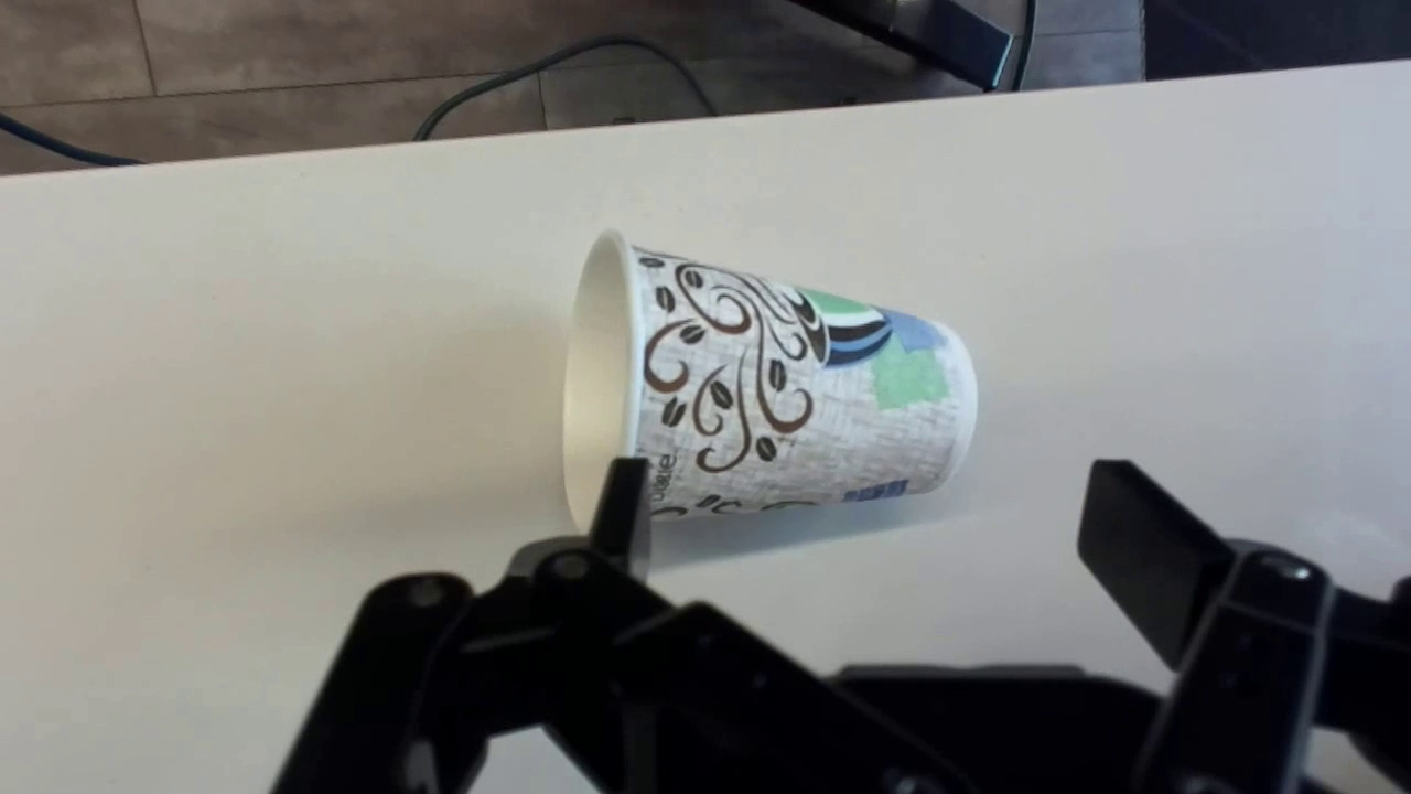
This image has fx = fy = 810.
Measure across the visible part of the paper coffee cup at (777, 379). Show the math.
True size: about 12.6 cm
Edges: (566, 379), (975, 379)
Size in pixels = 975 - 566 = 409 px
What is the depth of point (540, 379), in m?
0.277
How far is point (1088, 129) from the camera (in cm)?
30.5
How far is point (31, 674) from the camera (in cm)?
25.8
